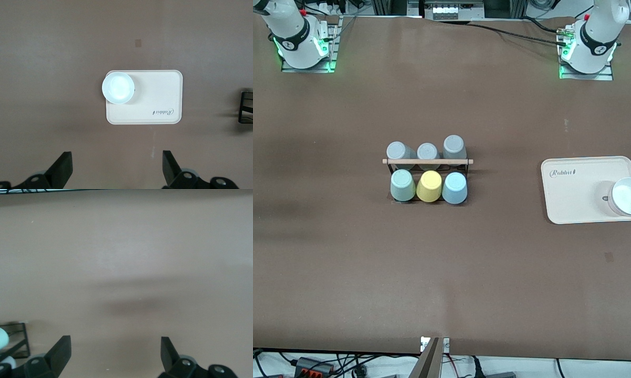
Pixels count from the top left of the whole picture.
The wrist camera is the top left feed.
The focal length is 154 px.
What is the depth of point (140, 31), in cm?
58.9
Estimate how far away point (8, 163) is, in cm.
65.9
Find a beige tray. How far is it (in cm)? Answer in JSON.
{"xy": [158, 94], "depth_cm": 61.9}
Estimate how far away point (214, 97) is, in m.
0.622
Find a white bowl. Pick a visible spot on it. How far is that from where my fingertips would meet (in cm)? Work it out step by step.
Where the fingertips would meet: at (118, 153), depth: about 16.4 cm
White bowl: at (117, 87), depth: about 59.5 cm
Ahead = object depth - fingertip depth = 59.5 - 16.4 = 43.1 cm
Right of the fingertips: about -2.7 cm
Down from the fingertips: about -9.7 cm
Straight-line distance = sqrt(ahead^2 + right^2 + down^2) = sqrt(43.1^2 + (-2.7)^2 + (-9.7)^2) = 44.3 cm
